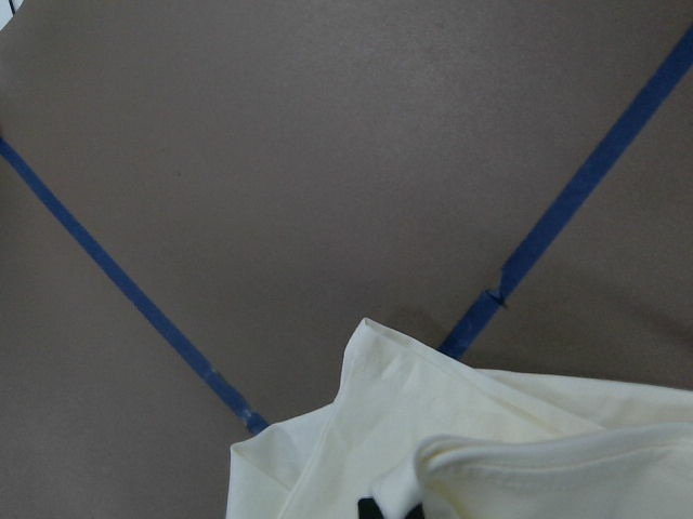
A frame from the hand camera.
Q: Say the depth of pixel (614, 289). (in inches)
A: 8.1in
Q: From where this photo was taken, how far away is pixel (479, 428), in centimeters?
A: 21.4cm
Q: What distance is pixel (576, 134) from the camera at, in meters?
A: 0.218m
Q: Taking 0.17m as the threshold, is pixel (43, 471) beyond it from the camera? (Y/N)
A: Y
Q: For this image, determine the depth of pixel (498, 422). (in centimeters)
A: 21.2cm
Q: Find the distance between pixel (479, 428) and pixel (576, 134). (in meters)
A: 0.134m
